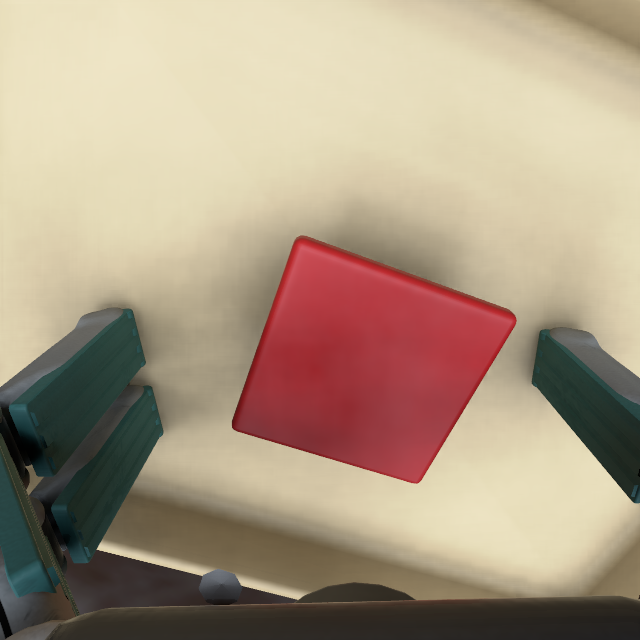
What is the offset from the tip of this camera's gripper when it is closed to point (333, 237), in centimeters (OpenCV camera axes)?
(-0.2, -3.6, -1.4)

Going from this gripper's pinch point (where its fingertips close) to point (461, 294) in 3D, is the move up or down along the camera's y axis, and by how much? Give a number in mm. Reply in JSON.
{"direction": "up", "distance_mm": 20}

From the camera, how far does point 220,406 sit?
0.462 feet

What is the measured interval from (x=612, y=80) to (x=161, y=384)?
144 millimetres

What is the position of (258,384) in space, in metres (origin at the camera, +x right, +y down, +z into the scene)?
(-0.014, 0.015, 0.103)

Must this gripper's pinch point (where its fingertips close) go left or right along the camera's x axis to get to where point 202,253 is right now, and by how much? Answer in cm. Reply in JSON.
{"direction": "left", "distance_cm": 3.8}

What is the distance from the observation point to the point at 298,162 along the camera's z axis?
0.362 feet

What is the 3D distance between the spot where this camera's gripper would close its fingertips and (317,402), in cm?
2.8

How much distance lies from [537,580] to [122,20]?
0.225m

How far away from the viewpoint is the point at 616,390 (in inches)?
3.86

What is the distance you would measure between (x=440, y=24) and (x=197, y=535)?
16.1cm

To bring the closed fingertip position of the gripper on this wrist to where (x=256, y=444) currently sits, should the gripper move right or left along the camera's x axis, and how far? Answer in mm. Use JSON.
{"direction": "left", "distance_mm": 27}

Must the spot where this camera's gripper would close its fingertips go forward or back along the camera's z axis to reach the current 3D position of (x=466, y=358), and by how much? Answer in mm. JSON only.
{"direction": "back", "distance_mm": 32}

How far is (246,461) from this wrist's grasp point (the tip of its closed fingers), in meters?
0.049

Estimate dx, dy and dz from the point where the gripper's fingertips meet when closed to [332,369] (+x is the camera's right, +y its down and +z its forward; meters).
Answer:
(-0.003, -0.003, -0.031)

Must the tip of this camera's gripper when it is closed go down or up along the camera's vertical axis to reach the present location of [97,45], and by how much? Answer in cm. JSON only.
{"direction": "up", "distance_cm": 7.7}

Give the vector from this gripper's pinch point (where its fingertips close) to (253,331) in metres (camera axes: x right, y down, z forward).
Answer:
(-0.025, -0.011, -0.002)

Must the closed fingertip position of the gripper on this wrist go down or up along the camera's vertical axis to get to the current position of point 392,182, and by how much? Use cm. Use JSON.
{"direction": "up", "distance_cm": 4.9}

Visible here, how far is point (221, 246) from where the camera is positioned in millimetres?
119

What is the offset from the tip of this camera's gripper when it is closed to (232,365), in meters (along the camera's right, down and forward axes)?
(-0.032, -0.001, 0.003)
